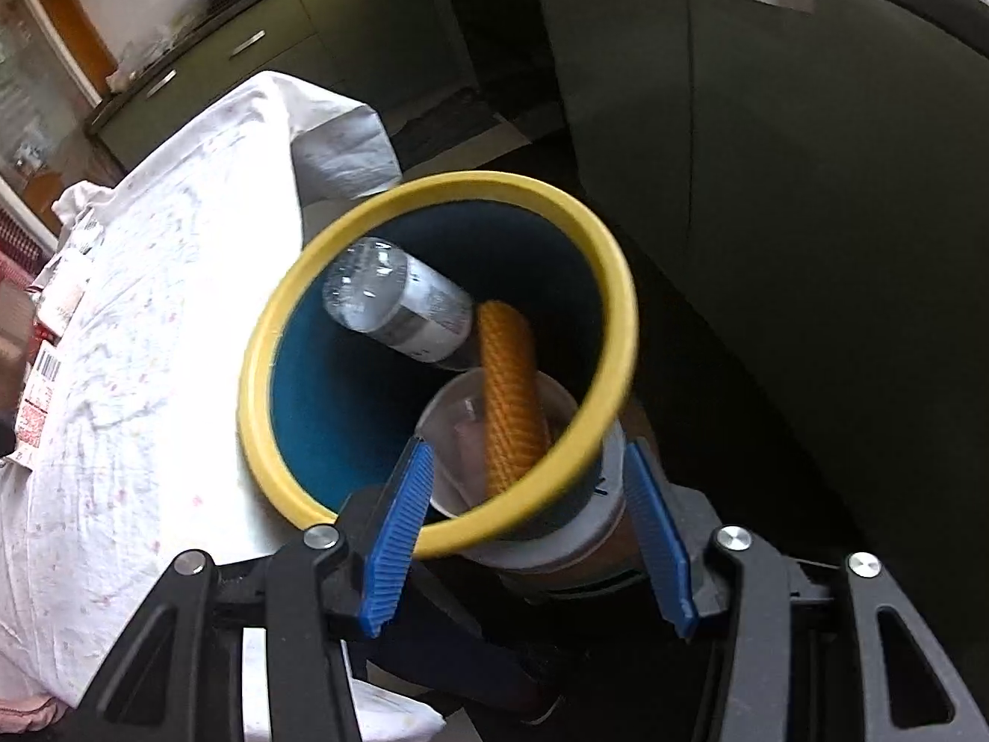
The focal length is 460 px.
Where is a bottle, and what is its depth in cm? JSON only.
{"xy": [379, 291], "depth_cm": 26.8}
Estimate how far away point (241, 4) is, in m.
0.953
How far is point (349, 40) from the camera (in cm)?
123.4
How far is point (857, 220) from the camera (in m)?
0.345
